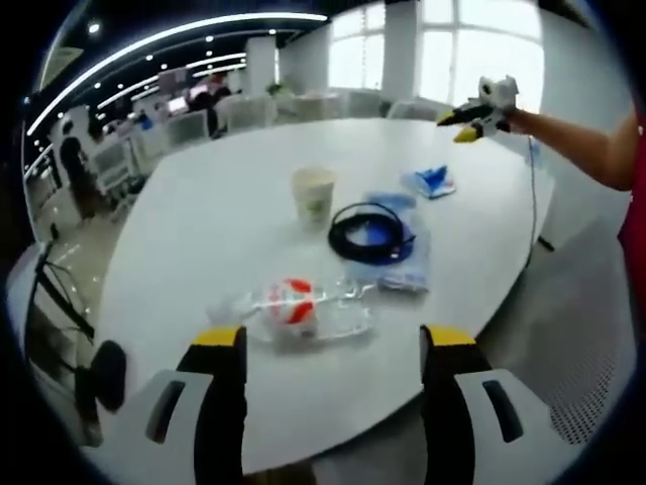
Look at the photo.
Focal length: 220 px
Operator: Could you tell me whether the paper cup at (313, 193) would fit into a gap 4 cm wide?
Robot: No.
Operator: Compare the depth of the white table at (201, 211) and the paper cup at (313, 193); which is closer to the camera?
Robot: The paper cup.
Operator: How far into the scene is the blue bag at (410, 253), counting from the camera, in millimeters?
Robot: 294 mm.
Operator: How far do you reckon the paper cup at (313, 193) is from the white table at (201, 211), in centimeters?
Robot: 26.2 cm.
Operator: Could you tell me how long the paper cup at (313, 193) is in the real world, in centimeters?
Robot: 10.2 cm.
